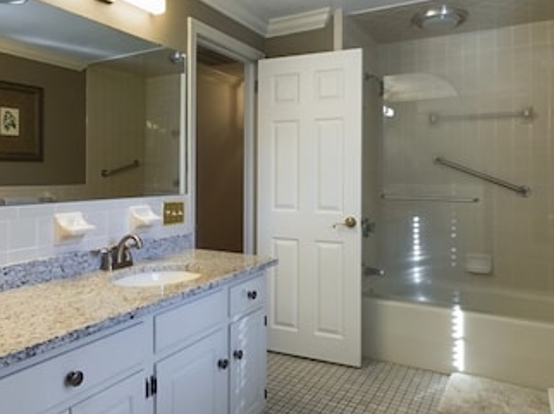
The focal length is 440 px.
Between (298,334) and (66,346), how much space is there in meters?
2.10

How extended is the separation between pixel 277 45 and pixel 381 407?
242 cm

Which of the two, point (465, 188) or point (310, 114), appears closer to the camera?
point (310, 114)

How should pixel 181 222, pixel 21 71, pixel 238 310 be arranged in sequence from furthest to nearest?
pixel 181 222
pixel 238 310
pixel 21 71

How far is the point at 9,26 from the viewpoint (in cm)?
155

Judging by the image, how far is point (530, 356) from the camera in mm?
2772

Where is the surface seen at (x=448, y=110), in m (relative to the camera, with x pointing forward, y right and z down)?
(3.59, 1.37, -0.80)

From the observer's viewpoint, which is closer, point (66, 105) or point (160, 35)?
point (66, 105)

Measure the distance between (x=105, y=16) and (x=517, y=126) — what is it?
301 centimetres

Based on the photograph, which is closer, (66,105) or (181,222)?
(66,105)

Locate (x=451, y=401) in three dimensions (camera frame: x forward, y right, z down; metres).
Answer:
(2.59, 0.93, 1.02)

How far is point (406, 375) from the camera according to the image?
294 centimetres

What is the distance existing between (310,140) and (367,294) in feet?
3.80

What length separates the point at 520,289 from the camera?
3.51 metres

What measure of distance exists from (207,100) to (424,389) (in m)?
2.66

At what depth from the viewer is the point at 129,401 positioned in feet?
4.79

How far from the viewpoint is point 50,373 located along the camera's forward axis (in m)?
1.19

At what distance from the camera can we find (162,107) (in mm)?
2302

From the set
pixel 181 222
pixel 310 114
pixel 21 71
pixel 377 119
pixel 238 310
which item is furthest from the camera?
pixel 377 119

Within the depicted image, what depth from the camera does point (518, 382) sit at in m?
2.82

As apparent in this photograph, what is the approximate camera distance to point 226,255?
7.71 ft

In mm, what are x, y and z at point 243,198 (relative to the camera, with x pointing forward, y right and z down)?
(3354, -266, -88)

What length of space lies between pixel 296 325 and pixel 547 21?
2831mm
